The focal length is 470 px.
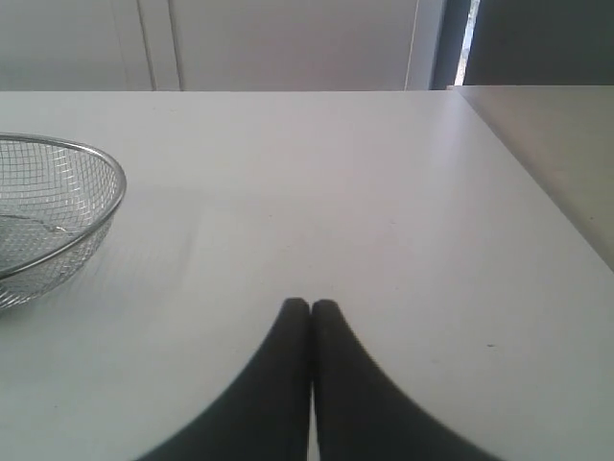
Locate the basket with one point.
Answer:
(108, 183)

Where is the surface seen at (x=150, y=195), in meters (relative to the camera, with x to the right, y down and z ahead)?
(-0.155, -0.014, 0.472)

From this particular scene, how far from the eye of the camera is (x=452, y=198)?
483 mm

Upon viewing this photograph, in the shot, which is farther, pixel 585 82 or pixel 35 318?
pixel 585 82

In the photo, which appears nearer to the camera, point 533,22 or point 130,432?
point 130,432

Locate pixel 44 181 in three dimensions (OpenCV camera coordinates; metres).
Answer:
(-0.238, -0.025, 0.435)

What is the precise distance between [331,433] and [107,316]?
314mm

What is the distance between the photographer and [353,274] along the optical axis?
38.4cm

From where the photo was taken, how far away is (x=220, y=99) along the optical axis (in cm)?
69.0

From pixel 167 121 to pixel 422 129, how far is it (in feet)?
1.094

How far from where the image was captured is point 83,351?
31.4 centimetres

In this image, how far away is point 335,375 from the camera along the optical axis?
3.22 inches

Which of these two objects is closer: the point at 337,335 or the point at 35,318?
the point at 337,335

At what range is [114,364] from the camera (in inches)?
12.06

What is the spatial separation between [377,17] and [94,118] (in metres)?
0.652

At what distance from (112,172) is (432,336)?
0.899 ft

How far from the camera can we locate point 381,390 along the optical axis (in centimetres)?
7.7

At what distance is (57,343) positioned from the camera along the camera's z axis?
319mm
